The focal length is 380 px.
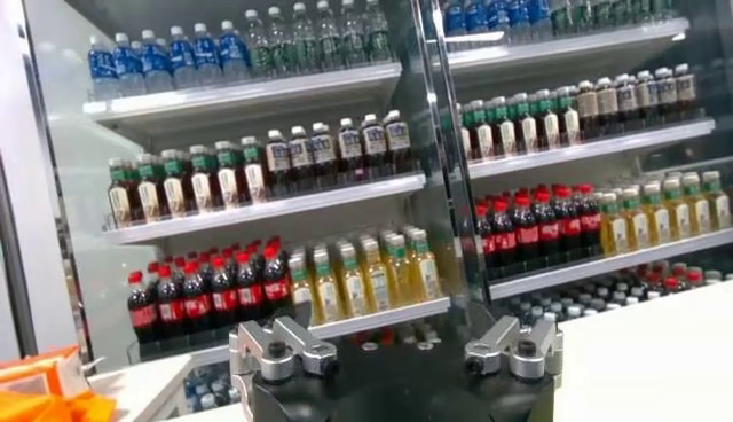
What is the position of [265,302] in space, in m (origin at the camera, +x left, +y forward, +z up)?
(0.279, 1.036, -0.233)

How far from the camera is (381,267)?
106.6cm

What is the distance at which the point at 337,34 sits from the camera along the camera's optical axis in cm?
108.9

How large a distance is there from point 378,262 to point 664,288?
928 mm

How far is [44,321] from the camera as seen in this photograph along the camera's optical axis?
1.50m

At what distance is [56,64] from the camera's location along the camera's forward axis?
0.97 m

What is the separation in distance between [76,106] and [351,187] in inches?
30.49

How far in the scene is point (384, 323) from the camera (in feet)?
3.42

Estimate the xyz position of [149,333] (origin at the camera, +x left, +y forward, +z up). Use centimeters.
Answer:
(57.7, 99.5, -30.7)

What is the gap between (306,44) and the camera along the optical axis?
3.540 feet

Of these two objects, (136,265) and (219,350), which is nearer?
(219,350)

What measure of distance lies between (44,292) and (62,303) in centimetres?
8.5

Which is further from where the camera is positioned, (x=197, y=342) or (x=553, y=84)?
(x=553, y=84)

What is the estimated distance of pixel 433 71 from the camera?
0.99 metres

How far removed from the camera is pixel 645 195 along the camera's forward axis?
118.0 centimetres

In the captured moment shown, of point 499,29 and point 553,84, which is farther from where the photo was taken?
point 553,84

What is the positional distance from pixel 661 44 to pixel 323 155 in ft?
4.01

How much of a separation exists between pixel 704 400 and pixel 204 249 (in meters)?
1.31

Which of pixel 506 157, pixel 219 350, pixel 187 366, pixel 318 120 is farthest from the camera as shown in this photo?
pixel 318 120

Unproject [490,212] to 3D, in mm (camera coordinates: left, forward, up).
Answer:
(-374, 1138, 13)

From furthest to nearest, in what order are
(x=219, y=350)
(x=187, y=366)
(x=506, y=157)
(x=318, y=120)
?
(x=318, y=120) > (x=506, y=157) > (x=219, y=350) > (x=187, y=366)

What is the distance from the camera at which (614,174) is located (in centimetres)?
150.9

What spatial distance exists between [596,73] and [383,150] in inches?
39.66
